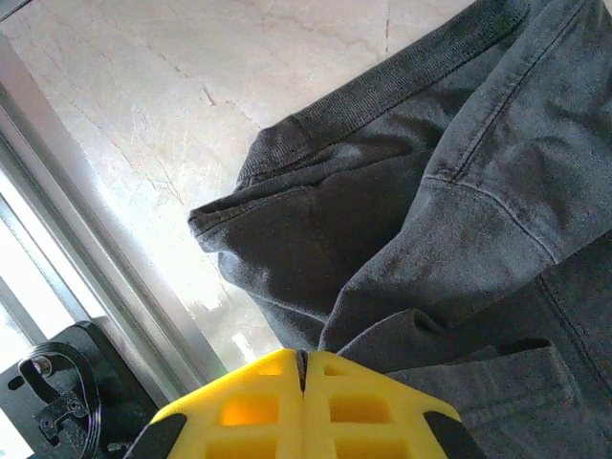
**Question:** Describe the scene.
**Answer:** A crumpled dark grey garment lies on a pale, marbled surface, with yellow gripper fingers closed together in front of it. Silvery metal rails run along the left side, and a black device with a cable sits in the lower left corner.

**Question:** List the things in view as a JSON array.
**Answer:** ["dark grey garment", "yellow gripper fingers", "metal rail", "black device with a cable"]

**Question:** please estimate depth for the point @ 402,182
Tell me briefly.
**Answer:** From the lens, the point @ 402,182 is about 19.9 cm away.

**Question:** How far is pixel 377,119 away from the point @ 402,182? Answer in a sentence.
**Answer:** In the real scene, pixel 377,119 and the point @ 402,182 are separated by 3.8 cm, point to point.

**Question:** Pixel 355,193 is how far from the camera? Tell me briefly.
**Answer:** The range from the camera to pixel 355,193 is 19.7 cm.

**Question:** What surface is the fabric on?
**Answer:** It is on a pale, marbled surface.

